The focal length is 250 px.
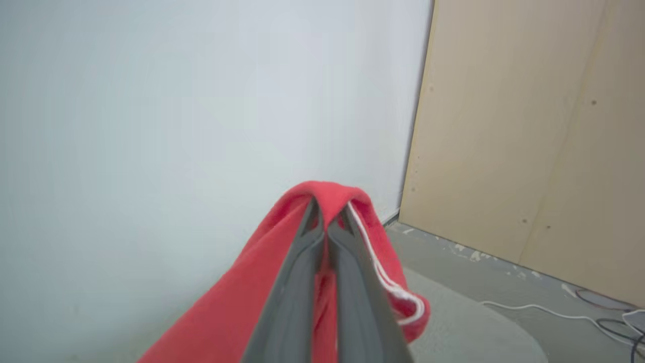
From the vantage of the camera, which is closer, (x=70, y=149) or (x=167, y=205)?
(x=70, y=149)

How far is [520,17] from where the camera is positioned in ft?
2.680

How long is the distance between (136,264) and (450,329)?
581 mm

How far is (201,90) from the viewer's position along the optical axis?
1.477 ft

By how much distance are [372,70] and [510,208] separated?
813mm

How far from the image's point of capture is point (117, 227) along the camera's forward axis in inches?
15.78

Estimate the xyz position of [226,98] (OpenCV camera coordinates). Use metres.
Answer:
(-0.197, -0.191, 0.493)

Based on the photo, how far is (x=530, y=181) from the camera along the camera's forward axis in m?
0.933

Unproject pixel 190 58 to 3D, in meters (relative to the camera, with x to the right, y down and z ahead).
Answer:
(-0.235, -0.236, 0.421)

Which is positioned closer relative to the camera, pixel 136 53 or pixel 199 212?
pixel 136 53

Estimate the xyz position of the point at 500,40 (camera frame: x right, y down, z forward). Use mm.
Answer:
(661, -566, 871)

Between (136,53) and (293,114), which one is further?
(293,114)

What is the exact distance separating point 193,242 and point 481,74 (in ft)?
3.782

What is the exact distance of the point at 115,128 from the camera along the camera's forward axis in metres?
0.367

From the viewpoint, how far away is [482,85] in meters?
0.948

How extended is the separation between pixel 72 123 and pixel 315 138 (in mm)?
529

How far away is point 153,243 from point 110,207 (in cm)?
10.2

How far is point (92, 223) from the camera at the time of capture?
0.374 m

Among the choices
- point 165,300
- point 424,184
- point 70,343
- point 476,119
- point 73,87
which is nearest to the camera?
point 73,87

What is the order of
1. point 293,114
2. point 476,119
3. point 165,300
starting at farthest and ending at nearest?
point 476,119
point 293,114
point 165,300

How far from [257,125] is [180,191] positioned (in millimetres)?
221

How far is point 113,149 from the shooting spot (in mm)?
372

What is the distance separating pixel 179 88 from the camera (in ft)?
1.385
